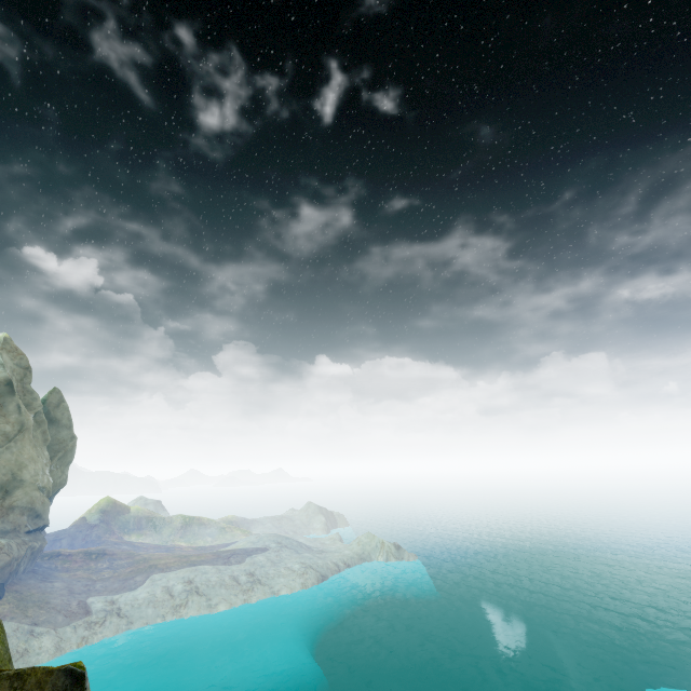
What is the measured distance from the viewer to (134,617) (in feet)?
117

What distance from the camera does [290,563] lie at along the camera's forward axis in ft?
163

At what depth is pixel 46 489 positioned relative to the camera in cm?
4397

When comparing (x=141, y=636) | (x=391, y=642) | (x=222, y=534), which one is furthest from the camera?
(x=222, y=534)

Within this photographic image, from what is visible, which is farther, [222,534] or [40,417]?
[222,534]

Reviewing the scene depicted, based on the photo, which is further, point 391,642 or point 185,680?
point 391,642

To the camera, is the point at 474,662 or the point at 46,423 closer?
the point at 474,662

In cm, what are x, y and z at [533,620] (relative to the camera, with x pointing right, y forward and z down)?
(3088, 5662, 4503)

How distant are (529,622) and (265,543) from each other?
44.6m

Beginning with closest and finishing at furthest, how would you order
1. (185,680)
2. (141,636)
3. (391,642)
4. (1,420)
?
(185,680) → (141,636) → (1,420) → (391,642)

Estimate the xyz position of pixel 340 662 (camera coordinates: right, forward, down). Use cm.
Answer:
(-58, 4119, 3778)

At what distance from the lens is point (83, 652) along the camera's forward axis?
30.8 metres

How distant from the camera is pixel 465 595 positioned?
68.4 meters

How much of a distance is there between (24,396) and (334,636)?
52.4 m

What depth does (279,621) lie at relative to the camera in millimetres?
38125

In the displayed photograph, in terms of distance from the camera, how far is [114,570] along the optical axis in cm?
4338

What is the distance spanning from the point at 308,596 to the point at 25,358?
51495 millimetres

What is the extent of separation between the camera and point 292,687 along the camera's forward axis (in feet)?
98.1

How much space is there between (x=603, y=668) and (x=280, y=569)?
4251cm

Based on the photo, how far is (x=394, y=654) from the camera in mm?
45812

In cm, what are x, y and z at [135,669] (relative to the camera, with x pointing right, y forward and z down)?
(-1819, 2992, 2810)

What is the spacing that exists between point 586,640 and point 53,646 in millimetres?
64633

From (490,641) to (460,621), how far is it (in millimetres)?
4337
